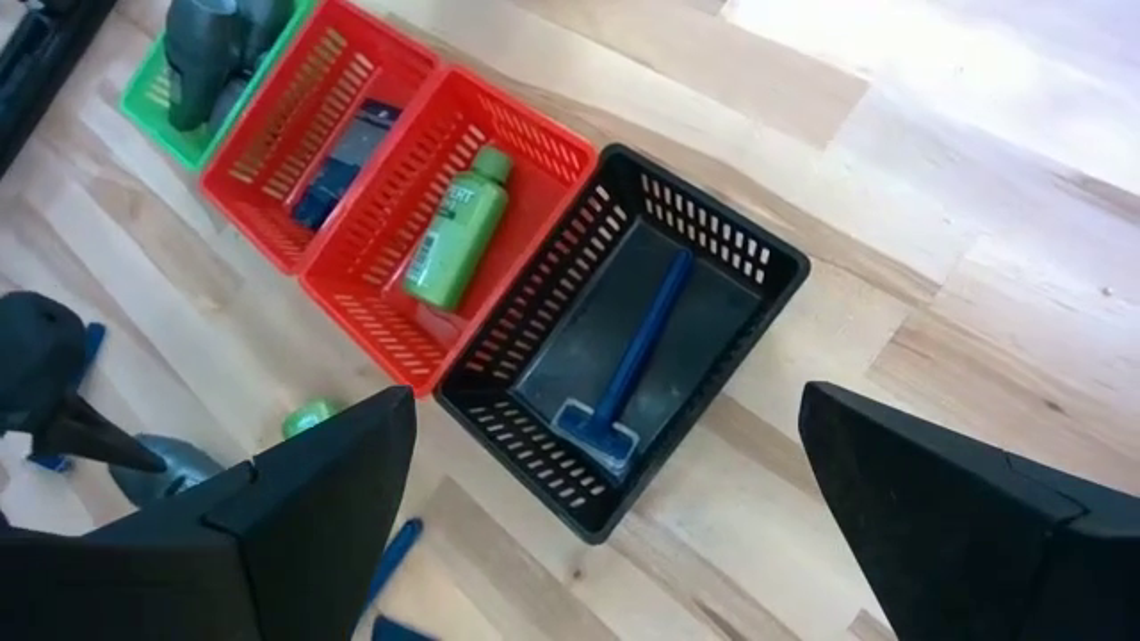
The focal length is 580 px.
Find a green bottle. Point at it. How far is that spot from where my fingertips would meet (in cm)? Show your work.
Where the fingertips would meet: pixel (623, 417), depth: about 10.9 cm
Green bottle: pixel (451, 223), depth: about 33.4 cm
Ahead = object depth - fingertip depth = 33.4 - 10.9 = 22.5 cm
Right of the fingertips: about -7.7 cm
Down from the fingertips: about -7.3 cm
Straight-line distance = sqrt(ahead^2 + right^2 + down^2) = sqrt(22.5^2 + (-7.7)^2 + (-7.3)^2) = 24.9 cm
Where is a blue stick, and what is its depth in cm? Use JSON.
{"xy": [645, 344], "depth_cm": 30.0}
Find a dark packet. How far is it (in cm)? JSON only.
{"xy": [350, 150], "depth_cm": 38.0}
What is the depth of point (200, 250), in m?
0.440
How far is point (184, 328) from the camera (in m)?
0.430
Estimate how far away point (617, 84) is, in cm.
34.9
